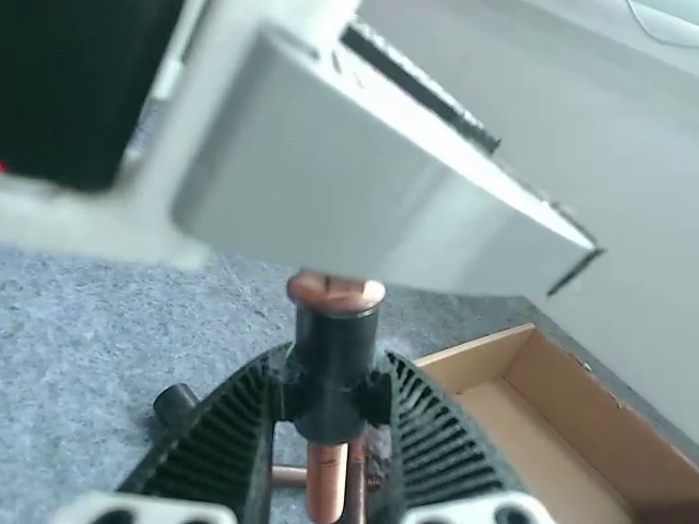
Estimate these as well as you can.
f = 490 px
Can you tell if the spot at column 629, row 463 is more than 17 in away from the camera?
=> no
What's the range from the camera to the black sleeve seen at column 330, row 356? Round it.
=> 4 in
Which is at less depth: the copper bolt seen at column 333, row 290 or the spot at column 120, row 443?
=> the copper bolt seen at column 333, row 290
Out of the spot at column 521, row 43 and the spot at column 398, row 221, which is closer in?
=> the spot at column 398, row 221
